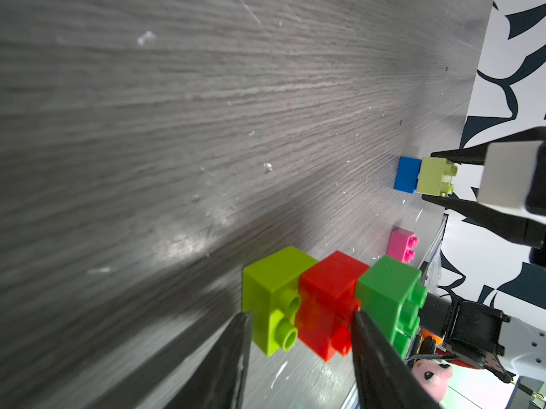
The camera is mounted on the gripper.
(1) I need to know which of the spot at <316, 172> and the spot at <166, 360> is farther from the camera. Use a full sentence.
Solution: Between the spot at <316, 172> and the spot at <166, 360>, the greater distance from the camera belongs to the spot at <316, 172>.
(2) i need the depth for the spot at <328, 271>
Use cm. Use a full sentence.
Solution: From where the picture was taken, the spot at <328, 271> is about 10 centimetres away.
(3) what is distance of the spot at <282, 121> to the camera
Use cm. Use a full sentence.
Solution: The estimated depth of the spot at <282, 121> from the camera is 9 centimetres.
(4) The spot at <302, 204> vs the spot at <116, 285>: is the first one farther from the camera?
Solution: Yes.
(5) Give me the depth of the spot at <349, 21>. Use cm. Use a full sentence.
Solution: Seen from the camera, the spot at <349, 21> lies at a depth of 10 centimetres.
